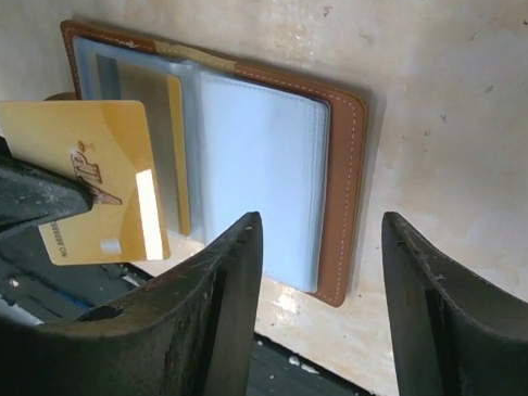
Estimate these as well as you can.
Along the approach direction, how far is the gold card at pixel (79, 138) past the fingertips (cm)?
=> 4.9 cm or so.
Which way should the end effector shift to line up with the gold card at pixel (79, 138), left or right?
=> Going by the photo, left.
